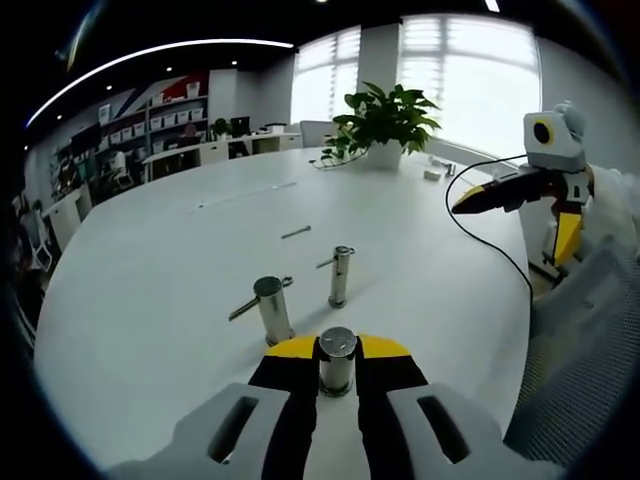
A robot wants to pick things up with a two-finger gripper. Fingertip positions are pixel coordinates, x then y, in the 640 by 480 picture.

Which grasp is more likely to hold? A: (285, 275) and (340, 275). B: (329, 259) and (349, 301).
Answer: B

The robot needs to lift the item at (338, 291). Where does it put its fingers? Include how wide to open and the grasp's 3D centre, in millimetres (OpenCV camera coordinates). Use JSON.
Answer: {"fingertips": [[299, 284], [372, 271]], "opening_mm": 69, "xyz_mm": [4, 31, 188]}

